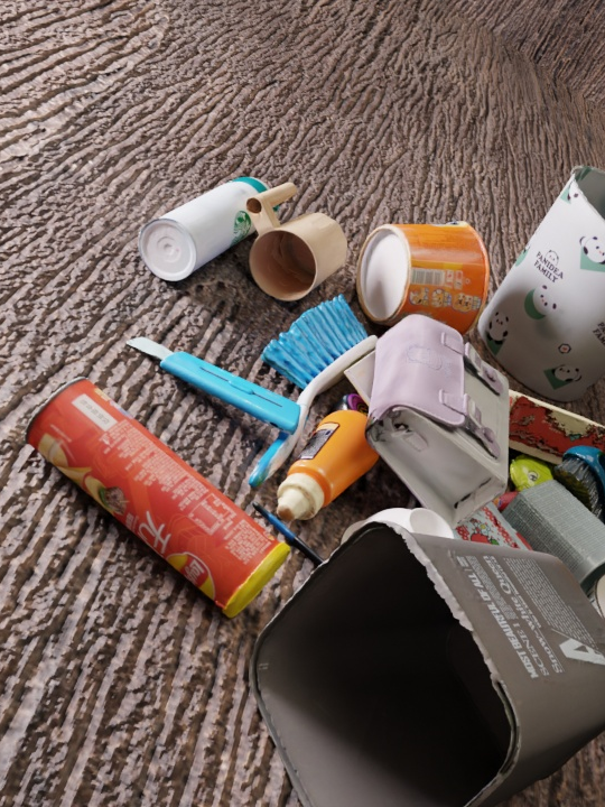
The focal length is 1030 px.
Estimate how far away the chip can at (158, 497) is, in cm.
80.4
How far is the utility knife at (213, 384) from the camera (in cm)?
96.5
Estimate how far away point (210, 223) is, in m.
1.12
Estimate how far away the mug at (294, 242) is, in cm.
119.4
